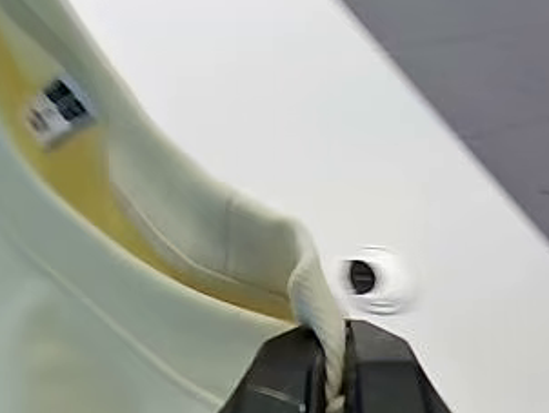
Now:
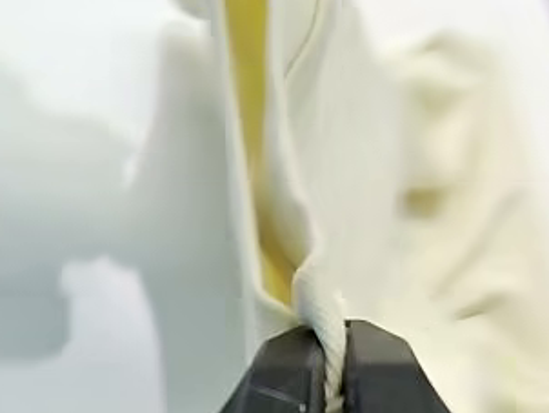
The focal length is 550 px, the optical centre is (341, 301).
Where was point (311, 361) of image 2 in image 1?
on the gripper
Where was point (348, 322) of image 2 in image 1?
on the gripper
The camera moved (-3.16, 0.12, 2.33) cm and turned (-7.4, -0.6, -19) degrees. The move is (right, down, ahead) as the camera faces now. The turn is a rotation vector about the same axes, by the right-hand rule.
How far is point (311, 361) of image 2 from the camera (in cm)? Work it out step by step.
Same point in image 1: it moves with the camera, so can't triangulate
Estimated depth ≈ 7.8 cm
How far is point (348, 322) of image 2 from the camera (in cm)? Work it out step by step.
Same point in image 1: it moves with the camera, so can't triangulate
Estimated depth ≈ 8.8 cm
